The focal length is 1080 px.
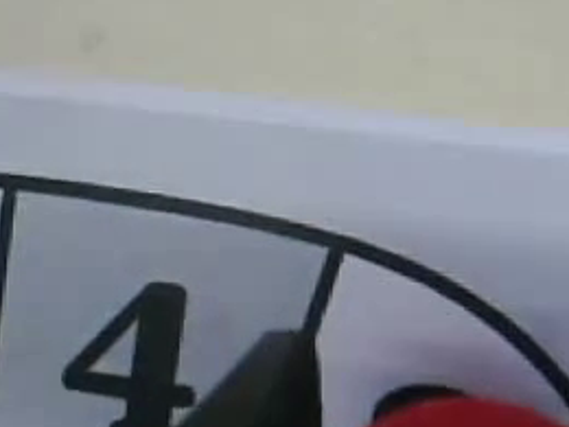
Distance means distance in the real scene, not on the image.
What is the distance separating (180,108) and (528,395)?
67mm

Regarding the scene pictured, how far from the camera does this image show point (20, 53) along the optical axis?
174 millimetres

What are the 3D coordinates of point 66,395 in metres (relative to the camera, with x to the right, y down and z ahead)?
(-0.031, 0.026, 0.166)

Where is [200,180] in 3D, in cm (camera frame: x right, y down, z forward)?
(-1.2, -0.5, 16.5)

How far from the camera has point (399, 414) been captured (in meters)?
0.105

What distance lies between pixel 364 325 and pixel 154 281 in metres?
0.032

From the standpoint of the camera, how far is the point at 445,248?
154mm

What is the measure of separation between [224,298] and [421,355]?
0.030 metres

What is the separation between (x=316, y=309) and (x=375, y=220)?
0.051 ft

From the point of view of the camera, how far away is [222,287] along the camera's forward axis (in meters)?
0.162

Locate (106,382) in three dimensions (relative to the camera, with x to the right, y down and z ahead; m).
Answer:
(-0.026, 0.024, 0.165)

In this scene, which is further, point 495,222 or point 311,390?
point 495,222

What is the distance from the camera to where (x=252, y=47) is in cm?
16.5

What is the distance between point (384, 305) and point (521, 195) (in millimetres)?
25

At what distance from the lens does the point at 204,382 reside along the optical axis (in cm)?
16.1

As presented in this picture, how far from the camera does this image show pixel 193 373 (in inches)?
6.37

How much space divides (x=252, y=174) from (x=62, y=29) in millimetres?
39

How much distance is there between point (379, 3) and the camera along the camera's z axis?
0.161m

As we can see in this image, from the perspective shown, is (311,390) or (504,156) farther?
(504,156)

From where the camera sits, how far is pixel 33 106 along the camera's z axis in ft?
0.566
